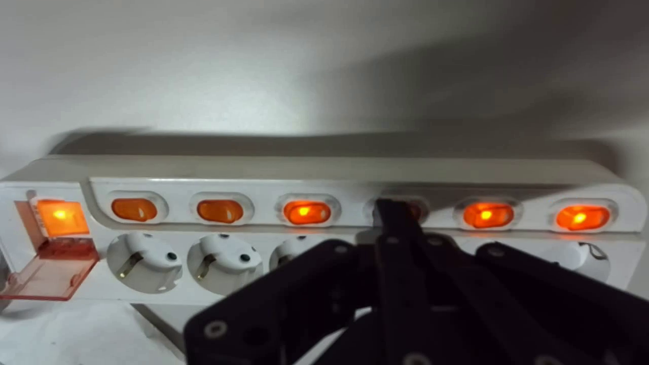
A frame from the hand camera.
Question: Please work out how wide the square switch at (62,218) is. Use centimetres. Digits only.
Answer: 2.2

